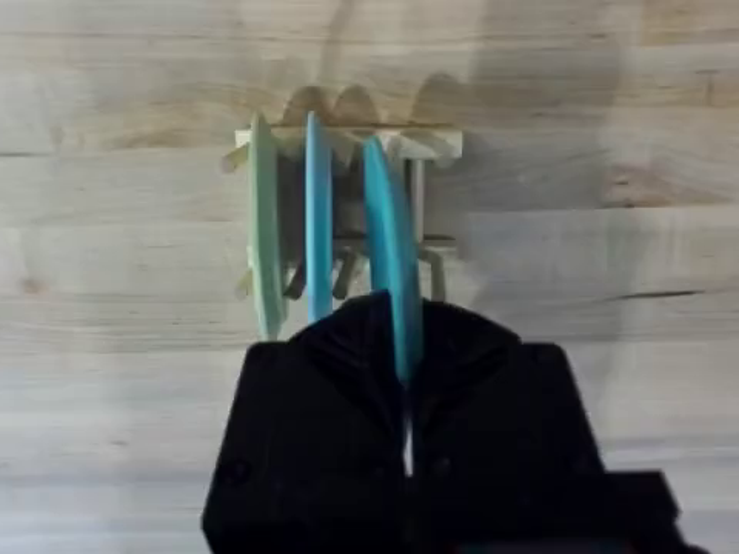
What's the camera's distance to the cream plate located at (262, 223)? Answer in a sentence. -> The estimated depth of the cream plate located at (262, 223) from the camera is 238 millimetres.
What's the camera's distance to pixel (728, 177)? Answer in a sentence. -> The estimated depth of pixel (728, 177) from the camera is 318 millimetres.
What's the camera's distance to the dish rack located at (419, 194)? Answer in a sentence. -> The estimated depth of the dish rack located at (419, 194) from the camera is 335 millimetres.
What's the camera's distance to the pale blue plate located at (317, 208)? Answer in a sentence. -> The estimated depth of the pale blue plate located at (317, 208) from the camera is 232 millimetres.
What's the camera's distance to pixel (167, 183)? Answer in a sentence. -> The estimated depth of pixel (167, 183) from the camera is 345 millimetres.
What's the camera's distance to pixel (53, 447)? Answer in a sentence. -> The estimated depth of pixel (53, 447) from the camera is 428 millimetres.
